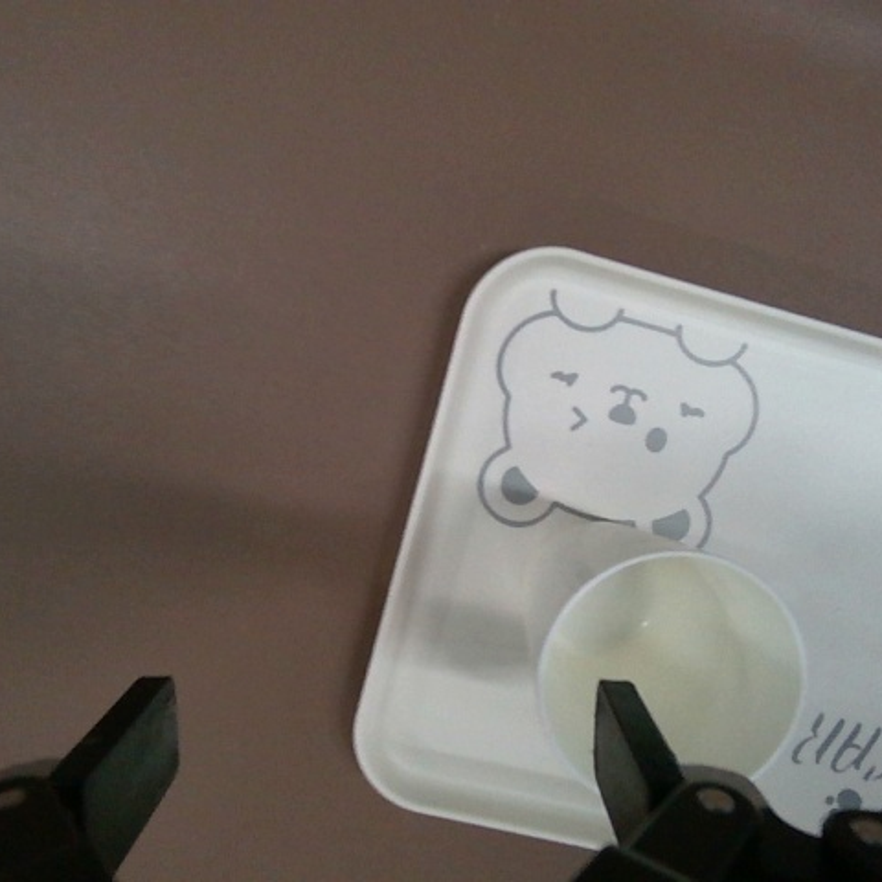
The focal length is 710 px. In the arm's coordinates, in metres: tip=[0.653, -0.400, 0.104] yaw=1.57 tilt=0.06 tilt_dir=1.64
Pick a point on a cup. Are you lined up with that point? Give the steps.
Cup: at (658, 614)
Where the gripper would land: (388, 591)
Error right in the image: about 0.104 m
Error up in the image: about -0.014 m
Image right, in the arm's axes = (cos(yaw), sin(yaw)) = (cos(1.57), sin(1.57)) = (0.001, 1.000)
Image up, in the arm's axes = (-sin(yaw), cos(yaw)) = (-1.000, 0.001)
Move = error right * image right + error up * image up = 0.104 * (0.001, 1.000) + (-0.014) * (-1.000, 0.001) = (0.014, 0.104) m
Goal = tip + move = (0.653, -0.400) + (0.014, 0.104) = (0.667, -0.296) m
Distance to move = sqrt(0.014^2 + 0.104^2) = 0.105 m
Lined up (within 0.02 m)? 0.105 >= 0.02, so no
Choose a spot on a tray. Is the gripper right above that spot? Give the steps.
Tray: at (831, 458)
Where the gripper would land: (388, 591)
Error right in the image: about 0.175 m
Error up in the image: about 0.045 m
Image right, in the arm's axes = (cos(yaw), sin(yaw)) = (cos(1.57), sin(1.57)) = (0.001, 1.000)
Image up, in the arm's axes = (-sin(yaw), cos(yaw)) = (-1.000, 0.001)
Move = error right * image right + error up * image up = 0.175 * (0.001, 1.000) + 0.045 * (-1.000, 0.001) = (-0.045, 0.175) m
Goal = tip + move = (0.653, -0.400) + (-0.045, 0.175) = (0.608, -0.225) m
Distance to move = sqrt((-0.045)^2 + 0.175^2) = 0.181 m
Lined up (within 0.02 m)? 0.181 >= 0.02, so no
